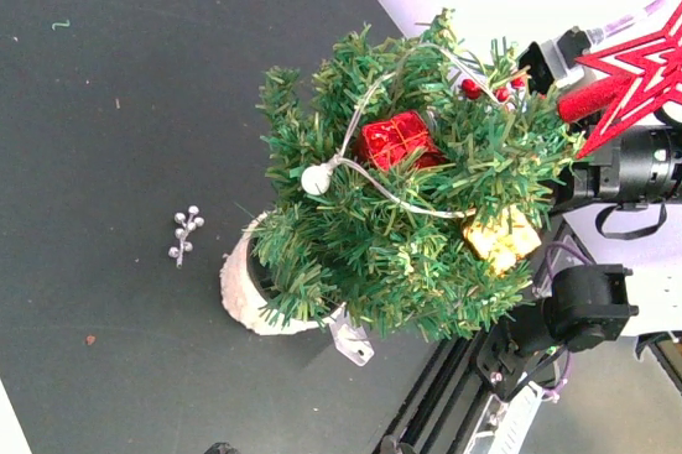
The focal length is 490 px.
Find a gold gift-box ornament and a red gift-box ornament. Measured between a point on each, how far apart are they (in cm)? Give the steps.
Gold gift-box ornament: pixel (500, 246), depth: about 26.6 cm
Red gift-box ornament: pixel (390, 141), depth: about 25.2 cm
Difference across the image: about 8.2 cm
Depth difference = 26.6 - 25.2 = 1.4 cm
Straight-line distance = sqrt(difference across the image^2 + depth difference^2) = sqrt(8.2^2 + 1.4^2) = 8.3 cm
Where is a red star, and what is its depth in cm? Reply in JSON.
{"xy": [669, 56], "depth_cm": 18.6}
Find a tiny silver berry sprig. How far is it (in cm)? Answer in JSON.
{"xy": [189, 223], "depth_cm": 42.2}
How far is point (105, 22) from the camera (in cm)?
44.7
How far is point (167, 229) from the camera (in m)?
0.419
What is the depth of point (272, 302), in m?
0.291
